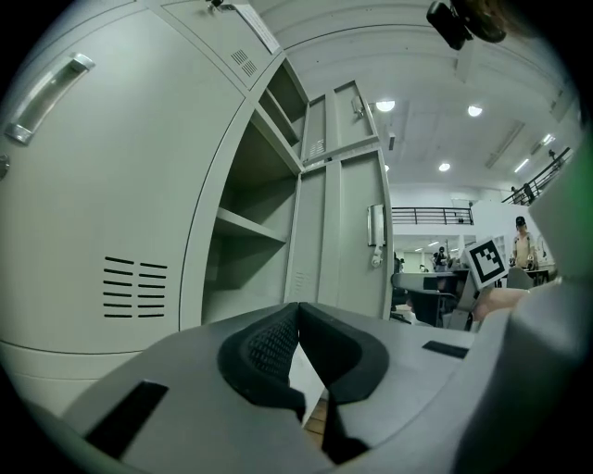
Q: For this image, determine the depth of the spot at pixel (387, 151).
A: 177.3 inches
Q: Can you tell how much farther the camera is from the spot at pixel (213, 281) than from the spot at pixel (326, 150)?
A: 7.7 inches
Q: Where along the depth axis is the spot at pixel (240, 218), counting from the camera?
A: 11.0 inches
Q: Tell me the distance between the spot at pixel (213, 281) and the spot at pixel (295, 118).
A: 35.8 inches
Q: depth of the spot at pixel (263, 283)
A: 18.2 inches
Q: Depth of the spot at pixel (184, 134) from the viewer?
A: 4.9 inches
Q: Need depth of the spot at pixel (295, 118) from the camera.
A: 23.7 inches
Q: I'm wondering how far the spot at pixel (240, 218) is from the spot at pixel (387, 151).
A: 257.0 inches
